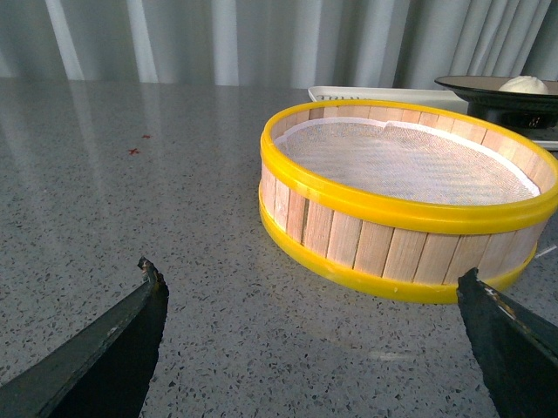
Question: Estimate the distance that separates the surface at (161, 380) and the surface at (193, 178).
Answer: 213 millimetres

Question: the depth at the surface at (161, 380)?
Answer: 161 millimetres

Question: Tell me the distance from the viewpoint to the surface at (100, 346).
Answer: 70 millimetres

